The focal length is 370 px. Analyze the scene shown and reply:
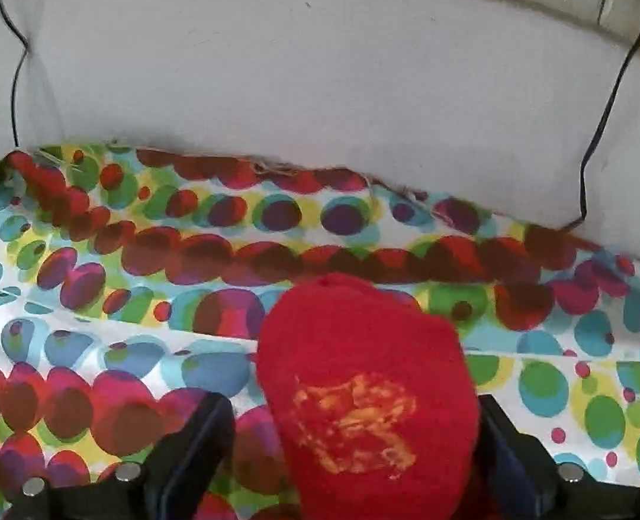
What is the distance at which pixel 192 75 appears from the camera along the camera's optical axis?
173 millimetres

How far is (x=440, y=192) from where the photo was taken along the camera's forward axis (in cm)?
18.6

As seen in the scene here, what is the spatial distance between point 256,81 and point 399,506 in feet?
0.609

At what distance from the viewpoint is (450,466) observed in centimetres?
7.0

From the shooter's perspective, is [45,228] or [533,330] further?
[45,228]

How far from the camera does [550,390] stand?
11.5 centimetres

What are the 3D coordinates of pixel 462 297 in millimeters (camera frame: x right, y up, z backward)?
(56, -14, -136)

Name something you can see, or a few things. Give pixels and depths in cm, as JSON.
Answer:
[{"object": "spotted bench", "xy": [561, 397], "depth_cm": 11.3}]

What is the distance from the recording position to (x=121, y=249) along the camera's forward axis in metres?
0.172

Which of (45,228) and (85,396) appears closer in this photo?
(85,396)

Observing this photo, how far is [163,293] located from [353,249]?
8.9cm

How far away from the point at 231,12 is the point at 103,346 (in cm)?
15.9

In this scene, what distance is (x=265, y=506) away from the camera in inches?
3.74

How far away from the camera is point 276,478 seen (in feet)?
0.331

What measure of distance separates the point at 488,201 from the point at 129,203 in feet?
0.672

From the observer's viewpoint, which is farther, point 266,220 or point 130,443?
point 266,220

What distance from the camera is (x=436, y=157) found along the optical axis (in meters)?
0.172

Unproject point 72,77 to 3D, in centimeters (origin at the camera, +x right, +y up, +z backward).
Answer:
(-17.2, 13.0, -18.4)
